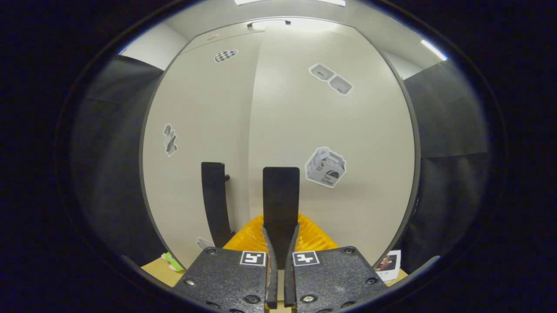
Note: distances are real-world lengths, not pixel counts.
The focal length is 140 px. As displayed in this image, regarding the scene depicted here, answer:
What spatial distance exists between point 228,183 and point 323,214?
130 mm

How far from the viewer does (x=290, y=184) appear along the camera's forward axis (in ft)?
0.36

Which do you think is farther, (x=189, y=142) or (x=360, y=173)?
(x=189, y=142)

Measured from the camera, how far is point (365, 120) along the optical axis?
14.1 cm

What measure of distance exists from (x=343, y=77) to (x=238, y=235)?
232 mm

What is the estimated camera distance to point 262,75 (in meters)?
0.15

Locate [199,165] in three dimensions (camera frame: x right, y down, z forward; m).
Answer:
(-0.115, 0.010, 0.178)

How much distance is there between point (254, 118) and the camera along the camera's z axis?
149 mm

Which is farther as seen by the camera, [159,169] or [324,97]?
[159,169]

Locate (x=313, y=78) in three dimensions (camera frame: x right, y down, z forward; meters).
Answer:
(0.042, -0.116, 0.144)

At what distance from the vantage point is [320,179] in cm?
14.4

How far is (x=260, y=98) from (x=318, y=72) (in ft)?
0.29

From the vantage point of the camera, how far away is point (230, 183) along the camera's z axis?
177 mm

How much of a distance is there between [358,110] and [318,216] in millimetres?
153

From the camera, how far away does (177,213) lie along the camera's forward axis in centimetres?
18.3

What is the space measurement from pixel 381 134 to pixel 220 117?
219mm

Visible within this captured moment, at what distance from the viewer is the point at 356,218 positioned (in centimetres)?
14.5

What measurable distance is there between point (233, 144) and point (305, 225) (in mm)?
139

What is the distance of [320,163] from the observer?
0.472 ft

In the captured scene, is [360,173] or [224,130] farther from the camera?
[224,130]

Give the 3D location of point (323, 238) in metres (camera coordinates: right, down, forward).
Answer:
(0.032, 0.065, 0.083)
